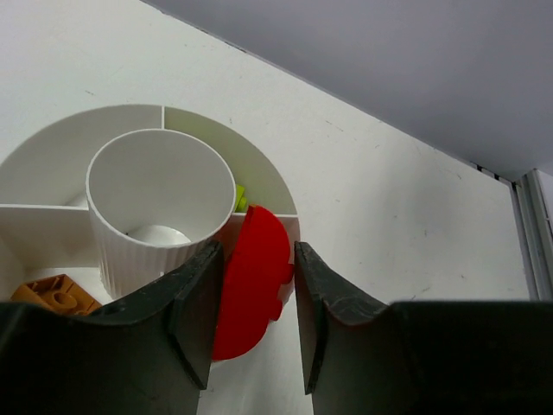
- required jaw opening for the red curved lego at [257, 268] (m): 0.02
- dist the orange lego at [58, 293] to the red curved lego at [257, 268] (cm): 11
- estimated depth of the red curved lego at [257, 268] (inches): 6
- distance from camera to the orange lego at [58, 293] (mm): 168
